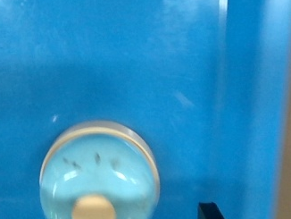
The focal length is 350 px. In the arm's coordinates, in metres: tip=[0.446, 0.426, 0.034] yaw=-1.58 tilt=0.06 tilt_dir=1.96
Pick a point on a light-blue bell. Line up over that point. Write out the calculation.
Light-blue bell: pixel (100, 185)
Going straight down, the gripper lands at: (96, 210)
Gap right in the picture ≈ 0.002 m
Gap up in the picture ≈ 0.012 m
Picture right, in the arm's axes = (cos(yaw), sin(yaw)) = (cos(-1.58), sin(-1.58)) = (-0.009, -1.000)
Picture up, in the arm's axes = (-sin(yaw), cos(yaw)) = (1.000, -0.009)
Move = gap right · picture right + gap up · picture up = 0.002 · (-0.009, -1.000) + 0.012 · (1.000, -0.009) = (0.012, -0.002) m
Goal = tip + move = (0.446, 0.426) + (0.012, -0.002) = (0.458, 0.424) m
Length of the move = √(0.012² + (-0.002)²) = 0.012 m
Lined up before the move (within 0.02 m)? 0.012 < 0.02, so yes
